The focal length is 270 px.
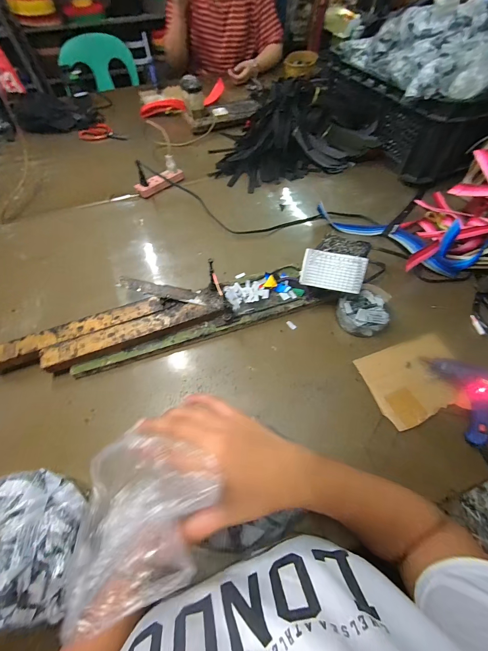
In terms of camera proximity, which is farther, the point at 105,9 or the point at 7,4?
the point at 105,9

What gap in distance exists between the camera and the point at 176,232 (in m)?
0.67

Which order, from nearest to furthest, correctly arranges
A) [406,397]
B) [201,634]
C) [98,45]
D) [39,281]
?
[201,634] < [406,397] < [39,281] < [98,45]

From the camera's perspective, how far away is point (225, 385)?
46.8 cm

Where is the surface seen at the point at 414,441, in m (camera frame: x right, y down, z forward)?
(0.260, 0.176, 0.415)

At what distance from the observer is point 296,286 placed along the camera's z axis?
1.784 ft

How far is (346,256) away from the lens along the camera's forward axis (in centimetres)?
46.3

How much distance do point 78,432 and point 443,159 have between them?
1.02 m

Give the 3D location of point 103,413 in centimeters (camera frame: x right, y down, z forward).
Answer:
(-23.1, 14.4, 44.9)

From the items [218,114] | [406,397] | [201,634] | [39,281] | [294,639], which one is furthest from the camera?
[218,114]

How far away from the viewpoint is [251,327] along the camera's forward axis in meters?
0.52

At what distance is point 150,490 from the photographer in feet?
0.66

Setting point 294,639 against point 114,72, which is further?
point 114,72

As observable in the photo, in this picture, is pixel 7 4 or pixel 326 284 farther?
pixel 7 4

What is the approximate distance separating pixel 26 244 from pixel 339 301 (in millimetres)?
835

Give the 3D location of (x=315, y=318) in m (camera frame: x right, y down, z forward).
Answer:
(0.139, -0.014, 0.529)

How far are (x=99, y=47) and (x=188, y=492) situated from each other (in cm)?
221.3

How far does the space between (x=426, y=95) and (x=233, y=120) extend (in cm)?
60.0

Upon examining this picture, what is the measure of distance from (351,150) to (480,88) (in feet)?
0.96

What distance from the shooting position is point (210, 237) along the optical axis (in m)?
0.65

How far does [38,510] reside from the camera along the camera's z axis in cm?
32.8

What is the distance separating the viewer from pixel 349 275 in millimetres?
468

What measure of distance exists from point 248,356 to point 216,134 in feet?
2.77
